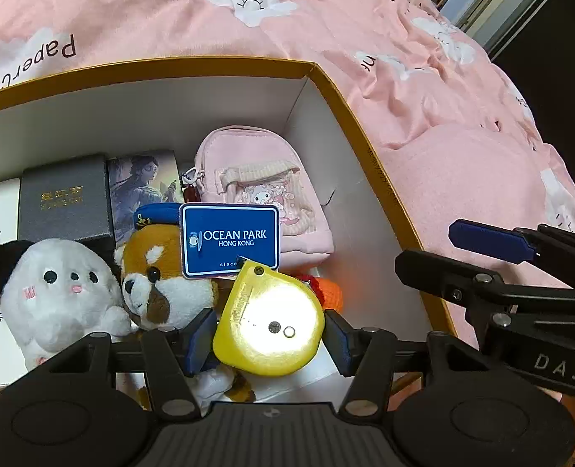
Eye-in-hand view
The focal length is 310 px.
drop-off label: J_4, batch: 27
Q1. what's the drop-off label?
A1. J_4

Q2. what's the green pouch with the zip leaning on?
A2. The pouch is pink, not green, and it's leaning against the inside wall of the box.

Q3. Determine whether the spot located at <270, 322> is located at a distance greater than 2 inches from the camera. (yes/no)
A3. yes

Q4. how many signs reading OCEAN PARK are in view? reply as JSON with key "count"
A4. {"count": 1}

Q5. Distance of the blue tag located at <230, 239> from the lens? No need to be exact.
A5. 7 inches

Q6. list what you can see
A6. A box with a tan rim holding plush toys, a pink pouch, a dark box, a blue sign and a round yellow-green object, with pink bedding behind and black gripper parts in front.

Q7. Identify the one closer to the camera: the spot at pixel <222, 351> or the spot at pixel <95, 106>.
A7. the spot at pixel <222, 351>

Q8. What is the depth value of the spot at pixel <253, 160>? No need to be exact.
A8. 9 inches

